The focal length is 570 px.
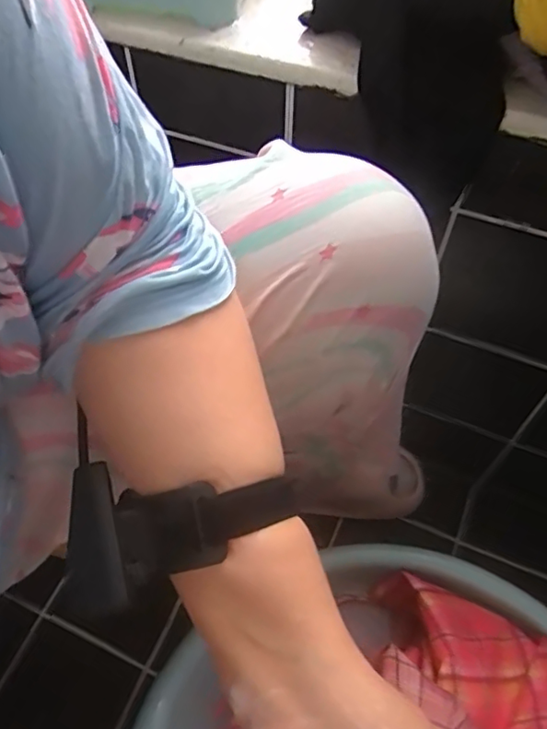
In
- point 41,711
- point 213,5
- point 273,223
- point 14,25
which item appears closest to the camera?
point 14,25

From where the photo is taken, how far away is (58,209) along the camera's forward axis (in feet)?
0.713

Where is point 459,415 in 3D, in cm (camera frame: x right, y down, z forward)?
(22.3, 6.3, 69.1)

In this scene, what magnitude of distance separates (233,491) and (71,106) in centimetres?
16.7

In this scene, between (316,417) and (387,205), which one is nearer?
(387,205)

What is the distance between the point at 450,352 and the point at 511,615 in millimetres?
259

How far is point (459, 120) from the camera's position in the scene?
1.334 feet

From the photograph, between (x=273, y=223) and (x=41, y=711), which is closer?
(x=273, y=223)

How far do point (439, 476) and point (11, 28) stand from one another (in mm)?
734

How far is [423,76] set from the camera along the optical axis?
0.399m

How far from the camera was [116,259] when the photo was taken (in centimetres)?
25.1

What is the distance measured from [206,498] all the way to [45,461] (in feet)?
0.497

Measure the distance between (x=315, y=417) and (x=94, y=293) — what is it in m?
0.186

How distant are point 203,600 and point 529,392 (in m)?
0.466

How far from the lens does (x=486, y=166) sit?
423mm

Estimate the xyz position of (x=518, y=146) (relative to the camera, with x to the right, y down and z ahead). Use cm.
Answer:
(16.8, -14.9, 40.3)

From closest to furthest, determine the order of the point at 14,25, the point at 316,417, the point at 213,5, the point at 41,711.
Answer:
the point at 14,25, the point at 316,417, the point at 213,5, the point at 41,711

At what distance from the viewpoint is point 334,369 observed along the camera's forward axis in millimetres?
353

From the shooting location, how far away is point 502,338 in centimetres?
56.3

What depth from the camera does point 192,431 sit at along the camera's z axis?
251 mm

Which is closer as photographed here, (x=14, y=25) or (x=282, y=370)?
(x=14, y=25)

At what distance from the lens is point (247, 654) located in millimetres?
249

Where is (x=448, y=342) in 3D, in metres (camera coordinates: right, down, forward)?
(0.179, -0.021, 0.598)
